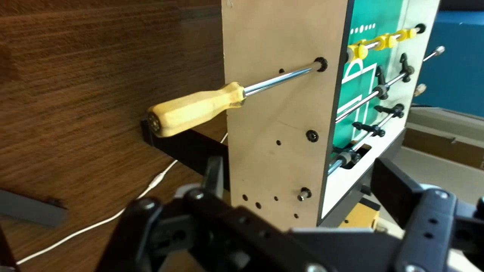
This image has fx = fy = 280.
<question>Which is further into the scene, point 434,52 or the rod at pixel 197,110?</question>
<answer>Point 434,52</answer>
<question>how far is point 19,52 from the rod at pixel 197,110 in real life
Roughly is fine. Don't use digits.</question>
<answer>Eighty-eight centimetres</answer>
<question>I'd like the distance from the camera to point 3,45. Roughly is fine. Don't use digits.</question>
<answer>Eighty-three centimetres</answer>
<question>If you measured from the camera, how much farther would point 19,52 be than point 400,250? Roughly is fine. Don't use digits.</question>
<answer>Seventy-nine centimetres</answer>
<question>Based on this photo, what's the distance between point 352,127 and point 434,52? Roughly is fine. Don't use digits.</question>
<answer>Seventy-nine centimetres</answer>
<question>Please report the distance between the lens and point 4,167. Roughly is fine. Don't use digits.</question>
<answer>Ninety-two centimetres</answer>
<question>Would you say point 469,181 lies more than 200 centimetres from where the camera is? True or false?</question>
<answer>True</answer>
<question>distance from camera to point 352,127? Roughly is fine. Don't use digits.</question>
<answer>Ninety-six centimetres</answer>
